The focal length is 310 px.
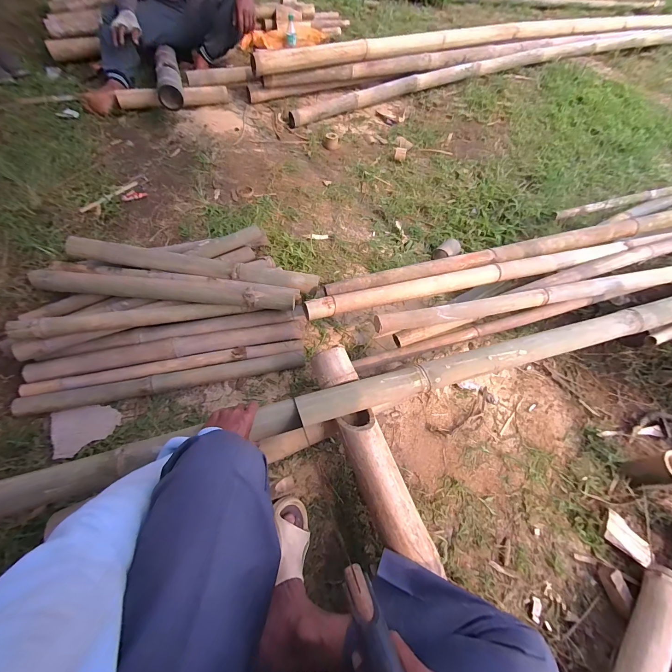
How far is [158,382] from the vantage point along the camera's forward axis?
0.80 metres

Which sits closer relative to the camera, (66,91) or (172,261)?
(172,261)

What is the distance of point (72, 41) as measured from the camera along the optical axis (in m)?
1.34

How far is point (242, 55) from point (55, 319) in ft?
5.76

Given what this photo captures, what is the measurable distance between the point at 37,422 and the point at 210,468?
2.312ft

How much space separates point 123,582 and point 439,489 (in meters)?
0.67

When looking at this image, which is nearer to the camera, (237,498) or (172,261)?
(237,498)

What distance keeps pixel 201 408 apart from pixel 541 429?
940 millimetres

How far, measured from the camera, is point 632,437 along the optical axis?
2.819 ft

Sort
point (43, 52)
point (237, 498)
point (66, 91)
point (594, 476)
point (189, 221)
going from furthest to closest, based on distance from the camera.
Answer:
point (43, 52), point (66, 91), point (189, 221), point (594, 476), point (237, 498)

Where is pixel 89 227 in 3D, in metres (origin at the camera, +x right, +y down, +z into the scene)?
(-0.836, -0.365, 1.023)

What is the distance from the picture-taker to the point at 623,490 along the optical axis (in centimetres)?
79.0

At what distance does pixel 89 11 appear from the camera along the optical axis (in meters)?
1.35

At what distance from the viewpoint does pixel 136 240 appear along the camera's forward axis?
101.1 centimetres

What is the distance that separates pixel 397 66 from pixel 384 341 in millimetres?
1558

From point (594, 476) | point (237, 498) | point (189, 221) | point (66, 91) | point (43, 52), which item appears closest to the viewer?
point (237, 498)

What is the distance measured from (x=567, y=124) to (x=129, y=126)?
2.06 metres

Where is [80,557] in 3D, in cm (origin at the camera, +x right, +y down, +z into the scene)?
(-22.8, 19.8, 26.7)

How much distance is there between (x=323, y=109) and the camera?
1495mm

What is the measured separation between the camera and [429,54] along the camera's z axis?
162.2cm

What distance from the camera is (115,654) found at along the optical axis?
0.26 meters

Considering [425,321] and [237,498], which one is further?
[425,321]

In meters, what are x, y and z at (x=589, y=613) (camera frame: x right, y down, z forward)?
(0.545, 0.598, 0.661)
